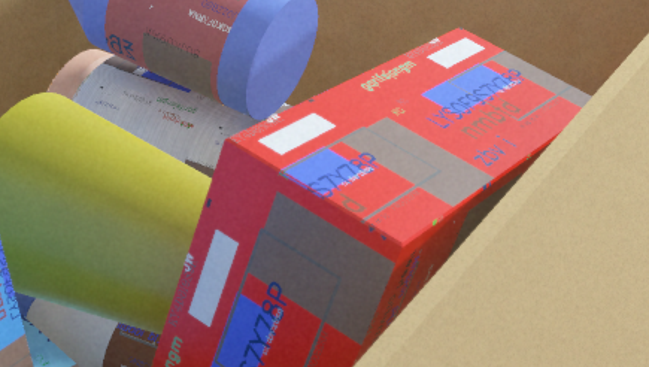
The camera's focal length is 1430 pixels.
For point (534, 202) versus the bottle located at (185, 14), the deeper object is the bottle located at (185, 14).
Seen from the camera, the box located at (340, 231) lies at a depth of 42.3 cm.
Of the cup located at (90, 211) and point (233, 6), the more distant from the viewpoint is point (233, 6).
